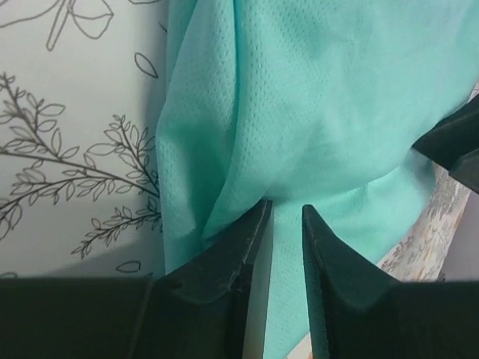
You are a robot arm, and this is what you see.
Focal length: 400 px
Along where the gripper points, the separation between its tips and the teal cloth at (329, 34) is 2.4 cm.
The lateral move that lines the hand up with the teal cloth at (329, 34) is 1.3 cm to the right.
